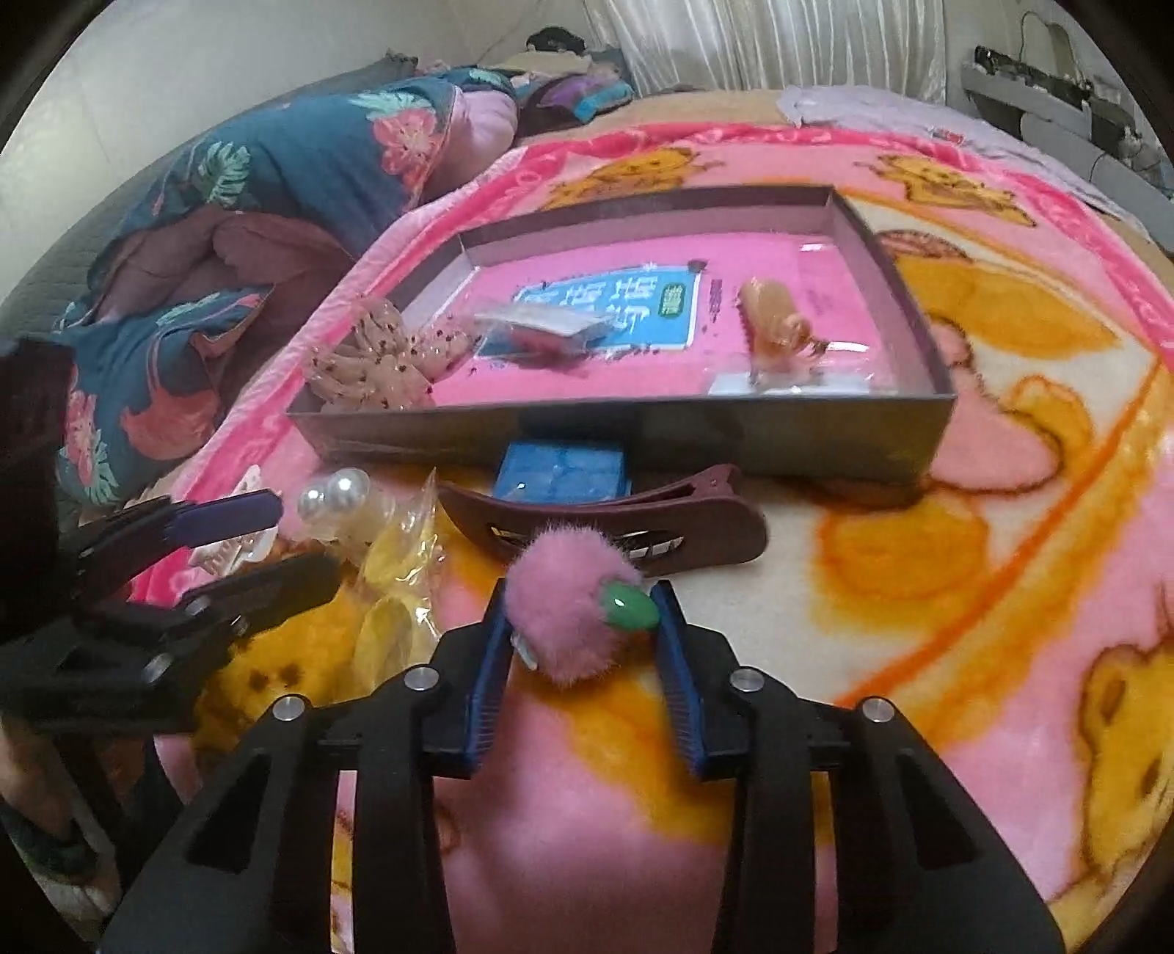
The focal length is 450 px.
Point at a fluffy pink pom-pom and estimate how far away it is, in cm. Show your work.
Pixel: (552, 584)
Edges: (519, 557), (620, 646)
Size in the image = √((620 - 519)² + (646 - 557)²) = 135 px
Actual size ≈ 3.4 cm
Distance = focal length × actual size / size in the image = 450 × 3.4 / 135 = 11.3 cm
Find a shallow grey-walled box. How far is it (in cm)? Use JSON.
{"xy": [886, 435], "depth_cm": 11.6}
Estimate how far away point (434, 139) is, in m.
0.46
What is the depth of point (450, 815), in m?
0.10
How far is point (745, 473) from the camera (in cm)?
14.9
